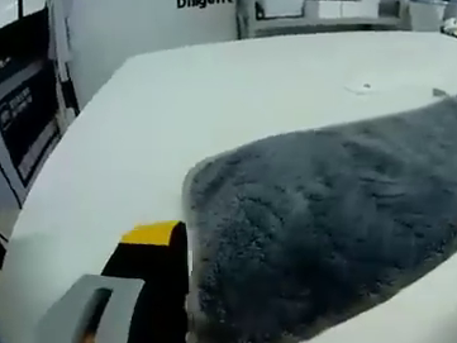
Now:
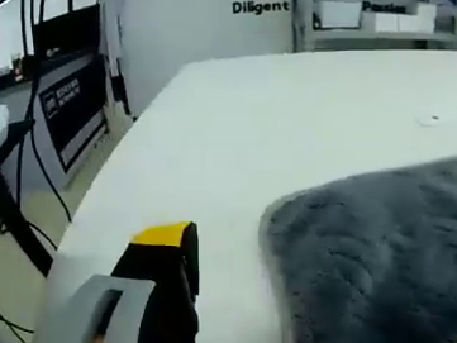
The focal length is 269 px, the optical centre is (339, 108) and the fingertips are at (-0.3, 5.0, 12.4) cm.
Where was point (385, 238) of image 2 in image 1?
[301, 188]
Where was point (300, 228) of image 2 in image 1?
[218, 183]
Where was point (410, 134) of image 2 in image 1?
[339, 100]
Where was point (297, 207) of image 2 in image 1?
[218, 166]
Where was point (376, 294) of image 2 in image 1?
[287, 238]
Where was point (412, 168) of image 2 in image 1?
[336, 127]
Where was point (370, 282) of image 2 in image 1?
[280, 227]
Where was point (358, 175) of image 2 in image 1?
[281, 135]
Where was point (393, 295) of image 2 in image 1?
[306, 241]
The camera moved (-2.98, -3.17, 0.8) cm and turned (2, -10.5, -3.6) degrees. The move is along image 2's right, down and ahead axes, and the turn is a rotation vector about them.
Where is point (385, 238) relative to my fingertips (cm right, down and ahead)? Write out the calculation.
Same point in image 1: (301, 188)
Lens distortion: too large to triangulate
Depth ≈ 17.8 cm
Right of the camera ≈ 3.3 cm
Down from the camera ≈ 9.5 cm
From the fingertips = (right, down, depth) - fingertips = (3.3, 9.5, 17.8) - (-0.3, 5.0, 12.4) = (3.6, 4.5, 5.4) cm
Would the fingertips close on that exact spot? no
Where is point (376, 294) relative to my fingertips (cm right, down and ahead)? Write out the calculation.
Same point in image 1: (287, 238)
Lens distortion: too large to triangulate
Depth ≈ 13.1 cm
Right of the camera ≈ 2.2 cm
Down from the camera ≈ 11.0 cm
From the fingertips = (right, down, depth) - fingertips = (2.2, 11.0, 13.1) - (-0.3, 5.0, 12.4) = (2.5, 6.0, 0.7) cm
Would the fingertips close on that exact spot? no
